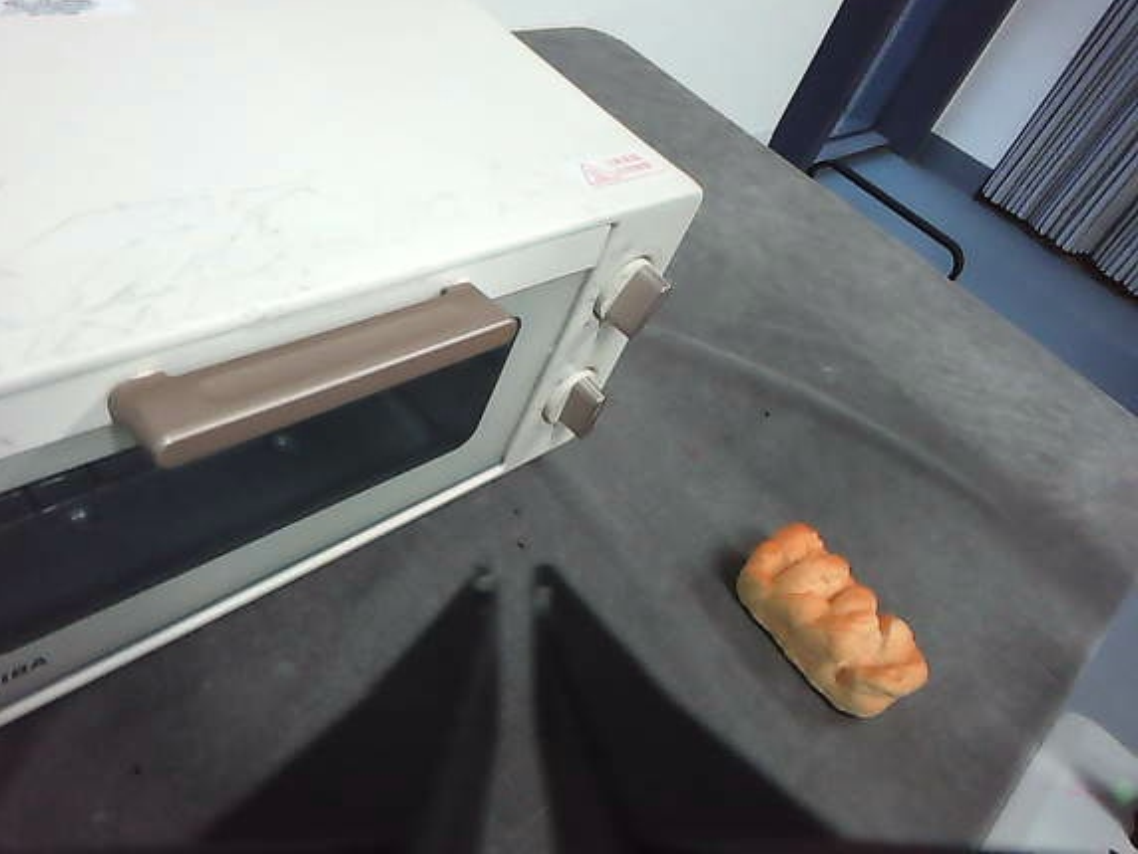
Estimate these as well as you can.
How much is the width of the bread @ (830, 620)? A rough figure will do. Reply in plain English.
The width of the bread @ (830, 620) is 6 cm.
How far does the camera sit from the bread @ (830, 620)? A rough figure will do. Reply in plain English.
Measured from the camera, the bread @ (830, 620) is 48 cm away.
